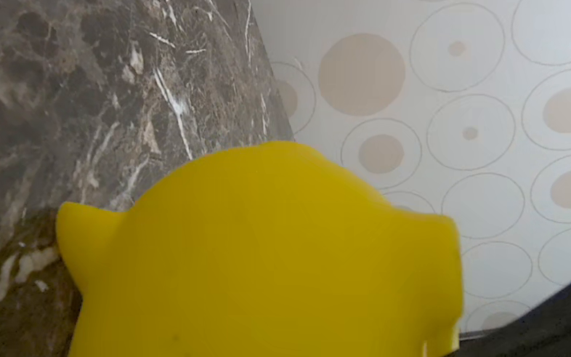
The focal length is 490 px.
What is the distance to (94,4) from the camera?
18.9 centimetres

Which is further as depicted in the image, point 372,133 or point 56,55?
point 372,133

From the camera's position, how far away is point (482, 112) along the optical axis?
2.107ft

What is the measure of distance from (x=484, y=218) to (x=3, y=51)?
2.292ft

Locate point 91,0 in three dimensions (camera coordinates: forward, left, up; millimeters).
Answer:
(188, 81, 69)

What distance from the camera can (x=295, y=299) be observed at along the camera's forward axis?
98 mm

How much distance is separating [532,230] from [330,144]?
30.4 cm

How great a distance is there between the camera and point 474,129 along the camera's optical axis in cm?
65.5

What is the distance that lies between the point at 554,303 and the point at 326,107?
52.8 centimetres

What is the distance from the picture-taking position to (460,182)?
0.698 metres

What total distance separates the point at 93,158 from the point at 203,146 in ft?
0.380

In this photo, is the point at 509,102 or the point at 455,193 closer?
the point at 509,102

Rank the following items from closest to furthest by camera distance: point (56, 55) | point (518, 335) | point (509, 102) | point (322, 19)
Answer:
point (518, 335)
point (56, 55)
point (322, 19)
point (509, 102)

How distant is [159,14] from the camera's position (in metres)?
0.256

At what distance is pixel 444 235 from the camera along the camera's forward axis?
11.4cm

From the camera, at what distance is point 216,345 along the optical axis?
0.314ft

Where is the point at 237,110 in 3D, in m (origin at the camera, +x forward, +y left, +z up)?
(0.373, 0.038, 0.050)

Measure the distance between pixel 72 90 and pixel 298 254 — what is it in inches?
4.29

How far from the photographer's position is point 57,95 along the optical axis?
6.13 inches

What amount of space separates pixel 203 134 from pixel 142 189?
0.090 metres

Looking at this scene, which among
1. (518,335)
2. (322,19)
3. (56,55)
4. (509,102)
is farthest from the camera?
(509,102)

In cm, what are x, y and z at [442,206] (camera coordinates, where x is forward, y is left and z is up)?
(72.1, -21.1, -3.2)
